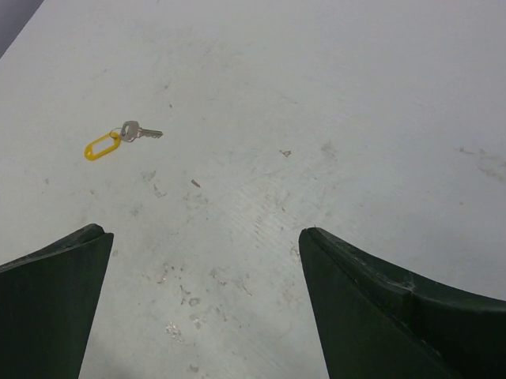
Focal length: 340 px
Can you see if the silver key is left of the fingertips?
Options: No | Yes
Yes
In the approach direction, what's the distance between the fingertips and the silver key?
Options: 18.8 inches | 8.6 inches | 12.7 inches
8.6 inches
